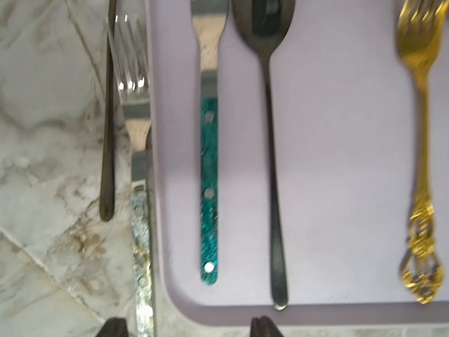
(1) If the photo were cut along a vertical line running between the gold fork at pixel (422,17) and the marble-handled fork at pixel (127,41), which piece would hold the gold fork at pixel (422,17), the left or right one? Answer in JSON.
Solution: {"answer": "right"}
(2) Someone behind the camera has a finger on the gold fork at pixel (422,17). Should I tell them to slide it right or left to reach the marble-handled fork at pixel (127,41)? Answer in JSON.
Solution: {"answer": "left"}
